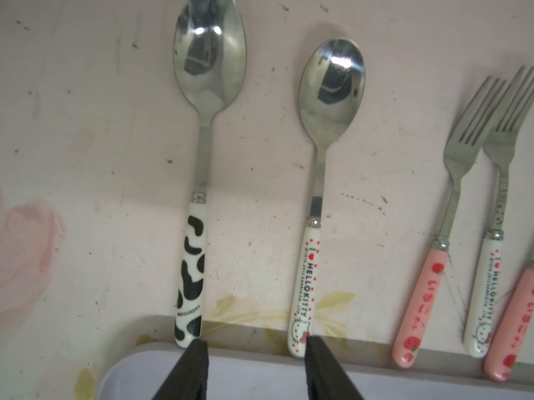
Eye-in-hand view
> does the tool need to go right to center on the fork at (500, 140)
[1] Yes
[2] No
[1] Yes
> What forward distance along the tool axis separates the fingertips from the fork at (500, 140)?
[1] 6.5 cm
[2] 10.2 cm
[2] 10.2 cm
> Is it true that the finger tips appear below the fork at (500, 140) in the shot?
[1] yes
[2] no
[1] yes
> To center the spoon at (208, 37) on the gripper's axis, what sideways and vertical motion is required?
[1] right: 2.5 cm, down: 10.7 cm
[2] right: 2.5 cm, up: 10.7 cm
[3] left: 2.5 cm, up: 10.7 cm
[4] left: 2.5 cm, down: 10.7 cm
[3] left: 2.5 cm, up: 10.7 cm
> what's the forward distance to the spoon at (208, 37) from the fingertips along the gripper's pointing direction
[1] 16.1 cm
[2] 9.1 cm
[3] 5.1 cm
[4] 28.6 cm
[2] 9.1 cm
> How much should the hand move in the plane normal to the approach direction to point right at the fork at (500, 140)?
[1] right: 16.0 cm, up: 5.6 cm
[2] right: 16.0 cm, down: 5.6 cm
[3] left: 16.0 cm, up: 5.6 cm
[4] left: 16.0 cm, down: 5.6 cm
[1] right: 16.0 cm, up: 5.6 cm
